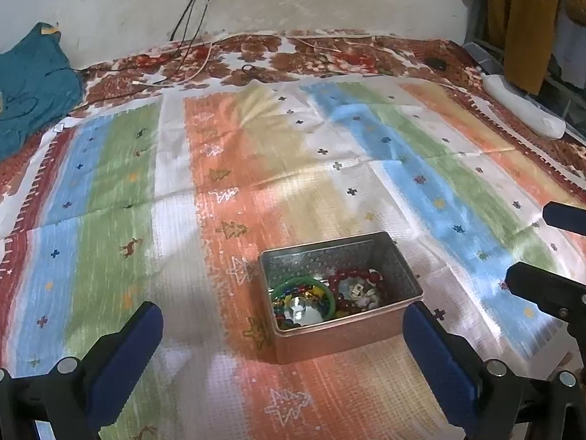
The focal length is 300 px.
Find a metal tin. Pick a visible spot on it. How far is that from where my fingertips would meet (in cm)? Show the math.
Where the fingertips would meet: at (281, 300), depth ≈ 13.1 cm
Metal tin: at (377, 252), depth ≈ 31.7 cm
Forward = object depth − fingertip depth = 31.7 − 13.1 = 18.6 cm
Right of the fingertips ≈ 10.6 cm
Down from the fingertips ≈ -0.3 cm
Straight-line distance = √(forward² + right² + down²) = √(18.6² + 10.6² + (-0.3)²) = 21.4 cm
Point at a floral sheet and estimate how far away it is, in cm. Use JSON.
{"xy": [157, 195], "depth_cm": 42.6}
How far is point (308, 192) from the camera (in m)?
0.446
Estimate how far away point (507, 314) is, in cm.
28.8
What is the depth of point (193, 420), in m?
0.213
